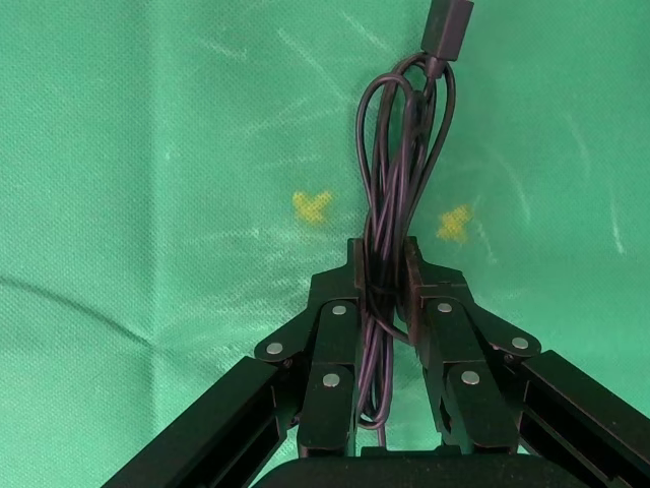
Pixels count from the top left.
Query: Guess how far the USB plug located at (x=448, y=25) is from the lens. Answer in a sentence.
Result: Relative to the camera, the USB plug located at (x=448, y=25) sits at a depth of 12.8cm.
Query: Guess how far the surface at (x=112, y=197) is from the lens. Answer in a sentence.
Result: Relative to the camera, the surface at (x=112, y=197) sits at a depth of 16.2cm.
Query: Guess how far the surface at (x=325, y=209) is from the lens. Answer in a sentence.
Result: Relative to the camera, the surface at (x=325, y=209) sits at a depth of 16.7cm.
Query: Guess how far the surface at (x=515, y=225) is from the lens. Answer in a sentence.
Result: Relative to the camera, the surface at (x=515, y=225) sits at a depth of 17.4cm.
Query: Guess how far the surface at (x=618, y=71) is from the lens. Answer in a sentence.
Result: Relative to the camera, the surface at (x=618, y=71) sits at a depth of 16.6cm.
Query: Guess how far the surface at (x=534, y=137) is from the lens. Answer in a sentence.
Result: Relative to the camera, the surface at (x=534, y=137) sits at a depth of 16.8cm.
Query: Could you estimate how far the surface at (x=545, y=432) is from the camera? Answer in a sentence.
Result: The surface at (x=545, y=432) appears at a camera distance of 9.0cm.
